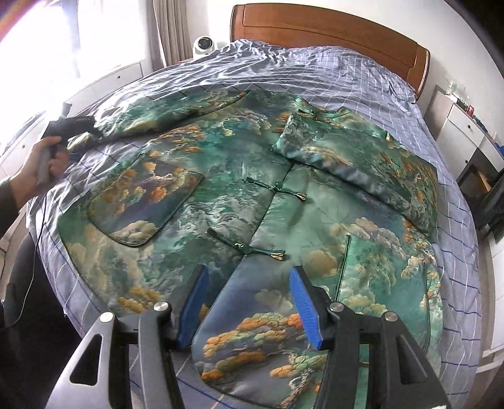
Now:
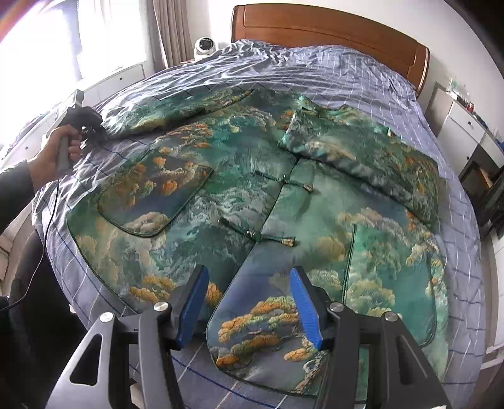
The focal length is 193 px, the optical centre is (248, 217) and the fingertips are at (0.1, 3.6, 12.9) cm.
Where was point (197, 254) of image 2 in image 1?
[184, 266]
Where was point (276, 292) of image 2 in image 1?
[263, 309]
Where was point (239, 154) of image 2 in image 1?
[231, 159]
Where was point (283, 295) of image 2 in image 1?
[270, 311]
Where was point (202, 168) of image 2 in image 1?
[192, 174]
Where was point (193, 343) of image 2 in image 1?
[181, 354]
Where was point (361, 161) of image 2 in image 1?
[358, 167]
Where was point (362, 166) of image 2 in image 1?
[358, 173]
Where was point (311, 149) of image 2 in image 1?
[306, 154]
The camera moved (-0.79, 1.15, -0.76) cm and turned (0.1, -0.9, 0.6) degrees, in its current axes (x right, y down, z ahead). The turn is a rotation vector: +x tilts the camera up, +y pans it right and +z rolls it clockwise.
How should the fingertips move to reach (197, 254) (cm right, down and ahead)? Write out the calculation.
In image 1: (184, 266)
Lens distortion: too large to triangulate
Depth ≈ 17.2 cm
Right of the camera ≈ -4.7 cm
Down from the camera ≈ 3.5 cm
From the fingertips = (right, down, depth) - fingertips = (-4.7, 3.5, 17.2) - (0.1, 3.6, 12.9) = (-4.8, -0.1, 4.3) cm
Between the fingers? no
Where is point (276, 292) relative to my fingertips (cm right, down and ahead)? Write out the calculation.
In image 1: (263, 309)
Lens distortion: too large to triangulate
Depth ≈ 15.0 cm
Right of the camera ≈ 2.3 cm
Down from the camera ≈ 6.3 cm
From the fingertips = (right, down, depth) - fingertips = (2.3, 6.3, 15.0) - (0.1, 3.6, 12.9) = (2.2, 2.7, 2.1) cm
Between the fingers? no
